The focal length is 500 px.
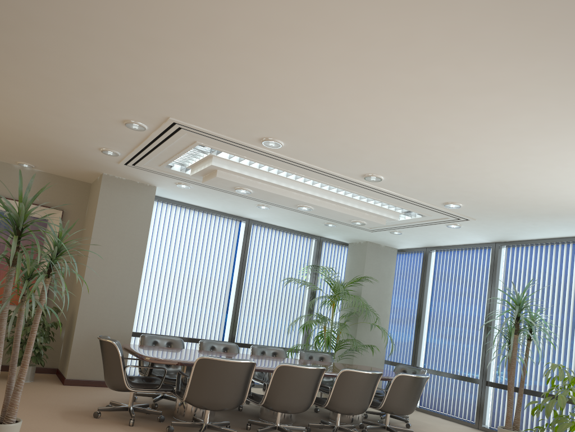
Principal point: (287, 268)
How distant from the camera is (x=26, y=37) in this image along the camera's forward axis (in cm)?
353

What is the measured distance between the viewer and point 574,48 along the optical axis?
9.17 ft

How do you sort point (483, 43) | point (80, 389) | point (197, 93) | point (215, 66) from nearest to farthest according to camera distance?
point (483, 43) → point (215, 66) → point (197, 93) → point (80, 389)

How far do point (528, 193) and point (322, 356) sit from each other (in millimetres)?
4109

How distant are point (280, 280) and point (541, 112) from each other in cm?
647

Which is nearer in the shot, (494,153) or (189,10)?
(189,10)

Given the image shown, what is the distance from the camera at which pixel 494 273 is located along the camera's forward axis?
319 inches

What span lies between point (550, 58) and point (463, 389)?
6.59 m

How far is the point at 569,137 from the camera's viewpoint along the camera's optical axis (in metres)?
3.94

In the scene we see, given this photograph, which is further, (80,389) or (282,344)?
(282,344)

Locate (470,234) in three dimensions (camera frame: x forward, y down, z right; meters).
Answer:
(7.85, -0.55, 2.91)

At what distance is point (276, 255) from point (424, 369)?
3561mm

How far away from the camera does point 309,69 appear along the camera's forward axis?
135 inches

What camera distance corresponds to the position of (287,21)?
2920 mm

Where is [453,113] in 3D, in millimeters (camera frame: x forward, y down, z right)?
(3796, -1189, 1272)

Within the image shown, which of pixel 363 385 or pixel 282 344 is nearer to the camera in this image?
pixel 363 385

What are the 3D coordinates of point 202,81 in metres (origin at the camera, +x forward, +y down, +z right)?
(3.84, -1.45, -0.65)

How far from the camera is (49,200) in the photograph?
25.1 ft

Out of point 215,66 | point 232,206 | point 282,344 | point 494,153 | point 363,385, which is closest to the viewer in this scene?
point 215,66

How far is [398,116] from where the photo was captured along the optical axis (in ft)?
13.1

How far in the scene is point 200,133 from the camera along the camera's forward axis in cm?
495

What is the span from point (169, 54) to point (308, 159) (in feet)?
7.03

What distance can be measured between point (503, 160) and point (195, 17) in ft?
10.0
